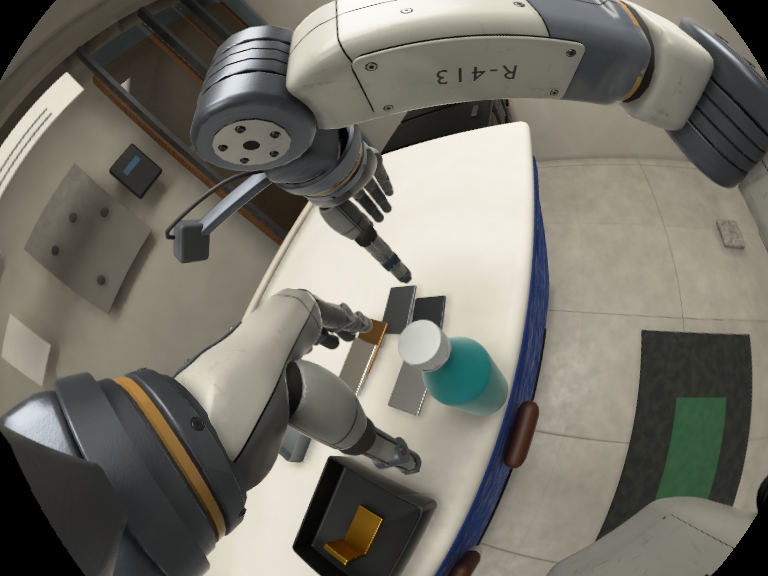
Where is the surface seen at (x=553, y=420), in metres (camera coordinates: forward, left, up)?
(0.896, -0.752, -0.588)

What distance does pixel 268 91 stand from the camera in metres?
0.069

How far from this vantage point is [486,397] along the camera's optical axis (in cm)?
23.2

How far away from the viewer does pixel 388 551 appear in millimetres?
252

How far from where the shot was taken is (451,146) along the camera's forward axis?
0.698 meters

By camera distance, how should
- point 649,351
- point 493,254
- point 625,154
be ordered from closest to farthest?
point 493,254 → point 649,351 → point 625,154

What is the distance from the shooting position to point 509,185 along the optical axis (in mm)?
497

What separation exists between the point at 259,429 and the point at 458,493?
0.345 m

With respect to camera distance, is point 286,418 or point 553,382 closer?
point 286,418

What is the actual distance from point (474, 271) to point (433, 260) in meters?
0.094

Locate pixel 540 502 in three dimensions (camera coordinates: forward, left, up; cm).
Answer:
(71.8, -67.2, -92.1)

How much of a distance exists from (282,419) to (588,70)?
17.3 cm

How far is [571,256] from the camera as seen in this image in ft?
3.978

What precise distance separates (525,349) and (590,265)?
1.130 metres

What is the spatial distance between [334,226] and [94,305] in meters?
1.674

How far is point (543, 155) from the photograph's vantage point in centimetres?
160.0

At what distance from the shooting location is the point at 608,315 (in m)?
0.954

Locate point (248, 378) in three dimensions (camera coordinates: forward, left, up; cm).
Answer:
(7.0, 4.2, -2.8)

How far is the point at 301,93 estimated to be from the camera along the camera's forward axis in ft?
0.245

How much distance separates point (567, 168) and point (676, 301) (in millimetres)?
1226

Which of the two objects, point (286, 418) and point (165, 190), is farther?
point (165, 190)

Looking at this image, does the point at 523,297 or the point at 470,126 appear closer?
the point at 523,297

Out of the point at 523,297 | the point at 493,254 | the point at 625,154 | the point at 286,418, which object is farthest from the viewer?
the point at 625,154
